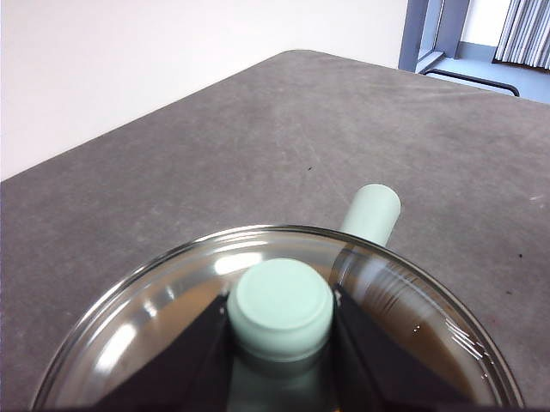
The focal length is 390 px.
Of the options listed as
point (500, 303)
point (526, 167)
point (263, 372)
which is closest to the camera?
point (263, 372)

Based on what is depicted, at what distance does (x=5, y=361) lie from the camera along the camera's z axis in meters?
0.294

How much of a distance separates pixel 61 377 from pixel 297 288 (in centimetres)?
9.2

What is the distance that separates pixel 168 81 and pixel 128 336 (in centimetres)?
53.6

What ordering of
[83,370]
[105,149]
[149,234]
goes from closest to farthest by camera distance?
[83,370], [149,234], [105,149]

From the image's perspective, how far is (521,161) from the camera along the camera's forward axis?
491mm

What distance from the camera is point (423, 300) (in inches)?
5.98

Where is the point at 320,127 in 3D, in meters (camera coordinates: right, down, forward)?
(0.056, -0.115, 0.565)

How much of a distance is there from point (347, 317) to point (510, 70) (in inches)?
129.48

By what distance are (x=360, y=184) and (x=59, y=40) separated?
1.305 ft

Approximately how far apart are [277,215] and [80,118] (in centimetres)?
31.0

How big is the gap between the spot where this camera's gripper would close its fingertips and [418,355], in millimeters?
58

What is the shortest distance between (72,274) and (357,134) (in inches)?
15.34

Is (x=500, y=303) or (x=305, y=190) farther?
(x=305, y=190)

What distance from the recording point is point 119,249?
0.383 m

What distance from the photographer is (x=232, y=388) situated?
0.102 metres

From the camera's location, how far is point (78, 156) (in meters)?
0.511

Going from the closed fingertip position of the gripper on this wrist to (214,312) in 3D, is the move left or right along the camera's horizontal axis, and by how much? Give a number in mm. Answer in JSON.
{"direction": "left", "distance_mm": 17}

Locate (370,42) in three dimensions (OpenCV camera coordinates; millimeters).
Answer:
(249, -459, 1095)

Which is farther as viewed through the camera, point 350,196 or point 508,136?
point 508,136

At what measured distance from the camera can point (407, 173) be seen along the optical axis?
475mm

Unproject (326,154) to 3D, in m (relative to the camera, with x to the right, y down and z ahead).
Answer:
(0.059, -0.069, 0.510)

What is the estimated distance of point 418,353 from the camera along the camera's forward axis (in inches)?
5.66

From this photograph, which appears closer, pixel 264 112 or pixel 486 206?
pixel 486 206

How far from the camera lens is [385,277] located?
16.0cm

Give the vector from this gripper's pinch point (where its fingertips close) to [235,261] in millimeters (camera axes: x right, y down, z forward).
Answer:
(-19, -3, 34)

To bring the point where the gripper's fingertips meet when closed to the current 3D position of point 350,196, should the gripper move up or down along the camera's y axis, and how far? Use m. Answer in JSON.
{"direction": "up", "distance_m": 0.038}
